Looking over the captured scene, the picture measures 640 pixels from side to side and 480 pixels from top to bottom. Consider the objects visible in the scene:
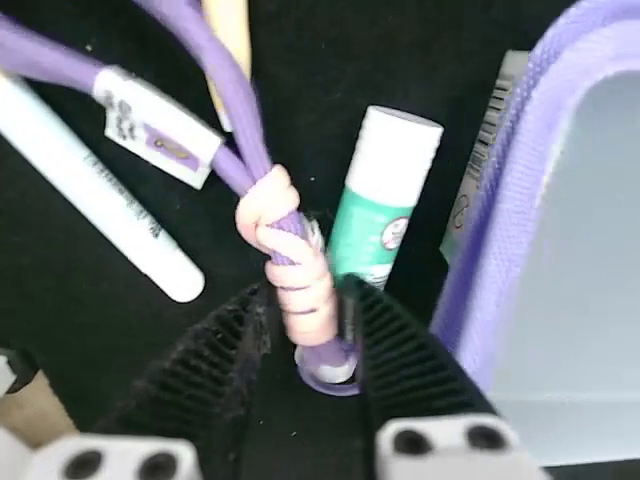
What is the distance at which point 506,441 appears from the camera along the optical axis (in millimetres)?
76

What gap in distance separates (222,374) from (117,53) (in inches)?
3.24

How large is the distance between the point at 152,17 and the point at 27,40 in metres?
0.028

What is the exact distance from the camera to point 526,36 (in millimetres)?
120

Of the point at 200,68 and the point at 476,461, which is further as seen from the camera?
the point at 200,68

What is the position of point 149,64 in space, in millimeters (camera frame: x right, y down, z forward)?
(-42, -44, 116)

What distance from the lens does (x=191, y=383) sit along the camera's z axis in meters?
0.093

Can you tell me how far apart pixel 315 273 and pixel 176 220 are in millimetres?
44

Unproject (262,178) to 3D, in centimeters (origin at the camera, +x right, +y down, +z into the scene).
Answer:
(-1.3, -1.4, 11.2)

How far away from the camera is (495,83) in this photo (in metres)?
0.124

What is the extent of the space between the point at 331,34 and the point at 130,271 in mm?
88

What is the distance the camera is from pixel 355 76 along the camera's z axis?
12.0cm

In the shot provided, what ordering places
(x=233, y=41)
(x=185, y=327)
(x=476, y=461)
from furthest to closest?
(x=185, y=327), (x=233, y=41), (x=476, y=461)

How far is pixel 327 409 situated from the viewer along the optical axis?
0.551ft

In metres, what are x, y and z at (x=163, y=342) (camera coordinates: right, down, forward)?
(-0.049, 0.034, 0.147)

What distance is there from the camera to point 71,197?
0.121 meters

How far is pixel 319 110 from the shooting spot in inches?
4.81

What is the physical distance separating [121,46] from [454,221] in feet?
0.335

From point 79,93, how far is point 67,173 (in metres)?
0.021

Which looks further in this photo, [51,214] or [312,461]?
[312,461]

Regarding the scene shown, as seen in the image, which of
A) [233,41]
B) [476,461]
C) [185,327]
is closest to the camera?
[476,461]

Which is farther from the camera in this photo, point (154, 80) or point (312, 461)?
point (312, 461)

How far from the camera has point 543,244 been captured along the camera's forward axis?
0.146 m
